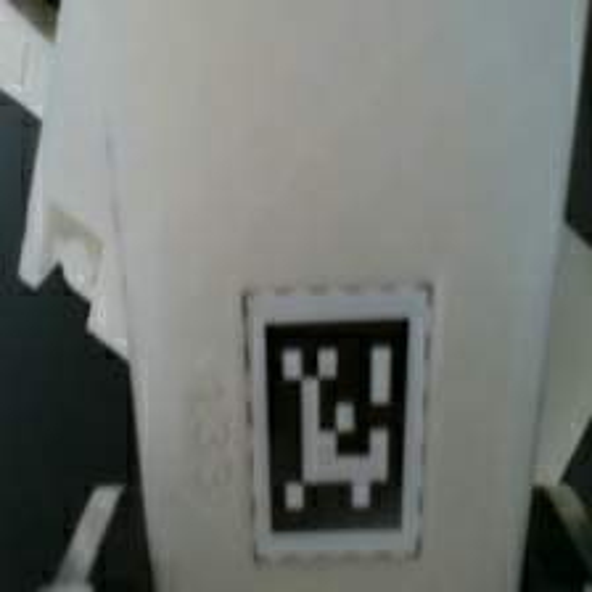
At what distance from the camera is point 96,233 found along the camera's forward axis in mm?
90

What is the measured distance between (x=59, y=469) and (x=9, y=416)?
0.111ft

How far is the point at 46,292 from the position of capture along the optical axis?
23.5 centimetres

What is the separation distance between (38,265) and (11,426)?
8.06 inches

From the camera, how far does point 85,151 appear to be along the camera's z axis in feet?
0.285

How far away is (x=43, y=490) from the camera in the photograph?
0.259 m

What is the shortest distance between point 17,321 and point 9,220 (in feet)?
0.110

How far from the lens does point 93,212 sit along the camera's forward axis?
0.292 feet

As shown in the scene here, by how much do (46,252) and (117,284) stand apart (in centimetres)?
1.5

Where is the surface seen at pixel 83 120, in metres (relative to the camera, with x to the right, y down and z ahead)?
(-0.045, -0.020, 0.086)

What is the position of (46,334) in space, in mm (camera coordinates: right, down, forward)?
(-145, 14, 240)

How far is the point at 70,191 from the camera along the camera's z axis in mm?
88

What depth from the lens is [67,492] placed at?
25.9cm

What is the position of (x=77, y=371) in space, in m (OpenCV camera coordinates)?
(-0.129, 0.026, 0.244)

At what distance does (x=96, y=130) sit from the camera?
8.7 centimetres

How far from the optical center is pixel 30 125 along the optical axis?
0.707 ft
